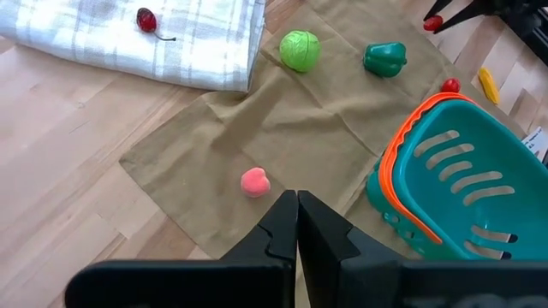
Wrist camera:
1. With 12 o'clock as straight ahead, which is closer to the direction of the red cherry located at column 147, row 24 for a viewer in front of the camera looking back at it: 3 o'clock or 9 o'clock?
3 o'clock
2. Suppose the picture is shown in a mirror. Does the red cherry located at column 147, row 24 then appear on the right?
yes
